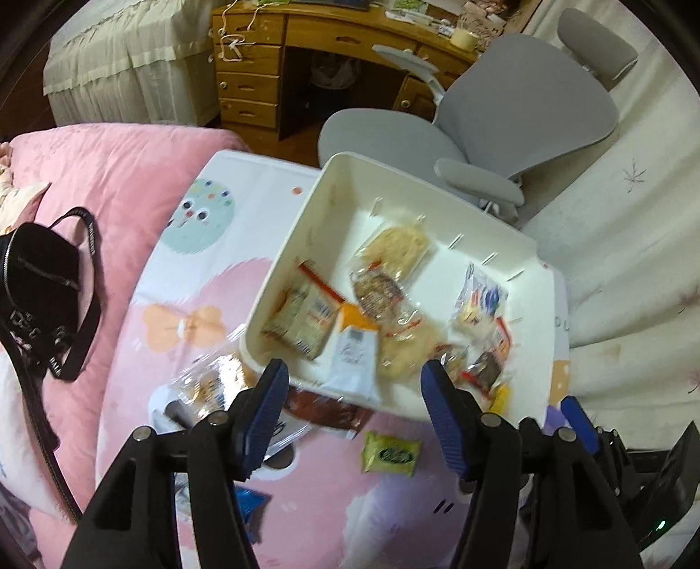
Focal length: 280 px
Prompt: Where in the image can you see any snack packets?
Response: column 380, row 296

